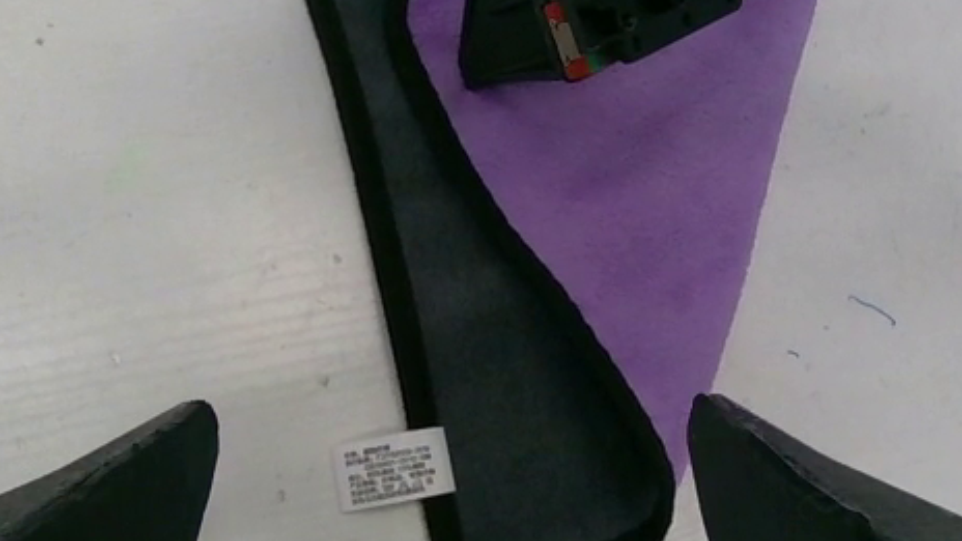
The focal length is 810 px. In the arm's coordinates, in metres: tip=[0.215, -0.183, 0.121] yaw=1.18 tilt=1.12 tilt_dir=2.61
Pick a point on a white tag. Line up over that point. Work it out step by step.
White tag: at (405, 467)
Spot straight below the gripper: (368, 444)
Gap right in the image ≈ 0.012 m
Gap up in the image ≈ -0.007 m
Image right, in the arm's axes = (cos(yaw), sin(yaw)) = (cos(1.18), sin(1.18)) = (0.381, 0.925)
Image up, in the arm's axes = (-sin(yaw), cos(yaw)) = (-0.925, 0.381)
Move = gap right × image right + gap up × image up = 0.012 × (0.381, 0.925) + (-0.007) × (-0.925, 0.381) = (0.011, 0.008) m
Target = tip + move = (0.215, -0.183) + (0.011, 0.008) = (0.226, -0.175) m
Length of the move = √(0.011² + 0.008²) = 0.014 m
Lined up already (within 0.02 m)? 0.014 < 0.02, so yes
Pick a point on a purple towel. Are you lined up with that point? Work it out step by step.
Purple towel: at (631, 173)
Spot straight below the gripper: (368, 444)
Gap right in the image ≈ 0.094 m
Gap up in the image ≈ 0.102 m
Image right, in the arm's axes = (cos(yaw), sin(yaw)) = (cos(1.18), sin(1.18)) = (0.381, 0.925)
Image up, in the arm's axes = (-sin(yaw), cos(yaw)) = (-0.925, 0.381)
Move = gap right × image right + gap up × image up = 0.094 × (0.381, 0.925) + 0.102 × (-0.925, 0.381) = (-0.059, 0.126) m
Target = tip + move = (0.215, -0.183) + (-0.059, 0.126) = (0.156, -0.057) m
Length of the move = √((-0.059)² + 0.126²) = 0.139 m
Lined up (within 0.02 m)? 0.139 ≥ 0.02, so no
